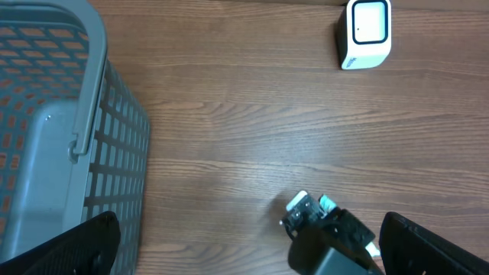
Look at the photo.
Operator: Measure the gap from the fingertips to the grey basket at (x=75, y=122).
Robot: about 8.1 inches
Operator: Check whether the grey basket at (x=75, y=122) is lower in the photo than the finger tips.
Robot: no
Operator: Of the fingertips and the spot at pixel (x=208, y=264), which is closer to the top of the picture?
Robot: the fingertips
